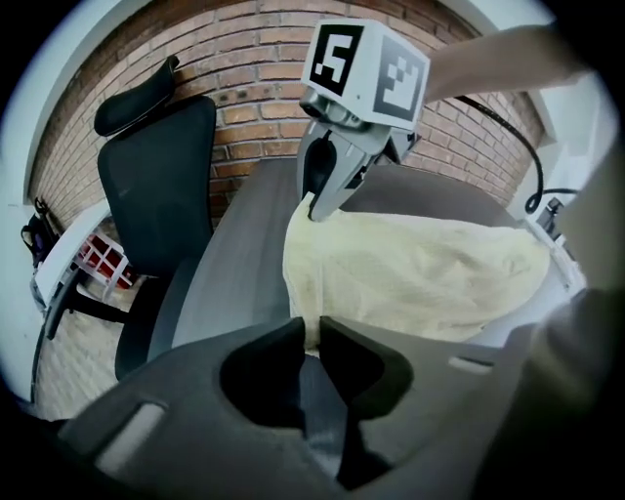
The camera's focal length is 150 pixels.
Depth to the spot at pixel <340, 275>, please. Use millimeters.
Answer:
146
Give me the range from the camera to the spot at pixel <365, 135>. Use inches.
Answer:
3.8
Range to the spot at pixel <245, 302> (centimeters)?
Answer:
13.2
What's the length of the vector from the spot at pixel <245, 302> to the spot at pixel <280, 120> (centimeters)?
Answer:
49.9
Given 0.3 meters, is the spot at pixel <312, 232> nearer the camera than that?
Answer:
yes
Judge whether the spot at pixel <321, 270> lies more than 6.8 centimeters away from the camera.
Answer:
yes
